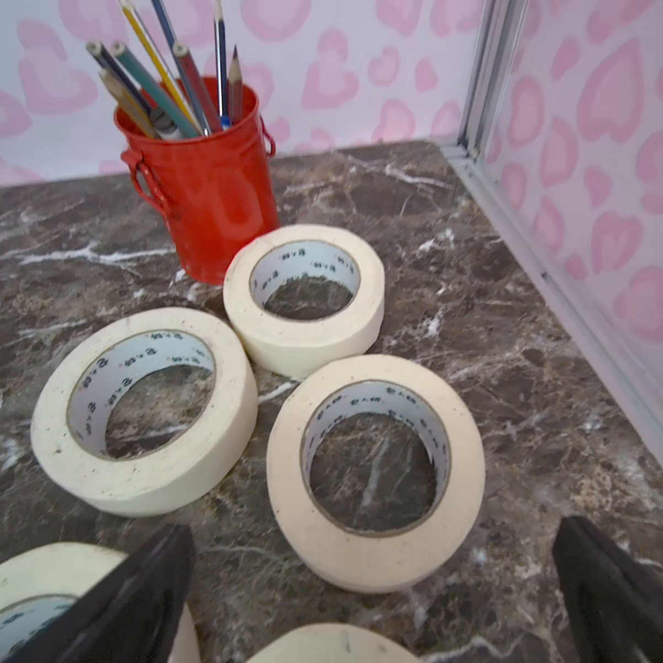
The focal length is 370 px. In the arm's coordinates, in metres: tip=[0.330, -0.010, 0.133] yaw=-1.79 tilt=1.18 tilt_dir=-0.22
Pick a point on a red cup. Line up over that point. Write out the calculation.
Red cup: pixel (223, 199)
Where the gripper would land: (364, 611)
Gap right in the image ~ -0.103 m
Gap up in the image ~ 0.211 m
Image right, in the arm's axes = (cos(yaw), sin(yaw)) = (cos(-1.79), sin(-1.79)) = (-0.217, -0.976)
Image up, in the arm's axes = (-sin(yaw), cos(yaw)) = (0.976, -0.217)
Move = gap right * image right + gap up * image up = -0.103 * (-0.217, -0.976) + 0.211 * (0.976, -0.217) = (0.228, 0.055) m
New position = tip + move = (0.330, -0.010) + (0.228, 0.055) = (0.558, 0.045) m
Length of the move = sqrt(0.228**2 + 0.055**2) = 0.235 m
Lined up already (within 0.02 m)? 0.235 >= 0.02, so no
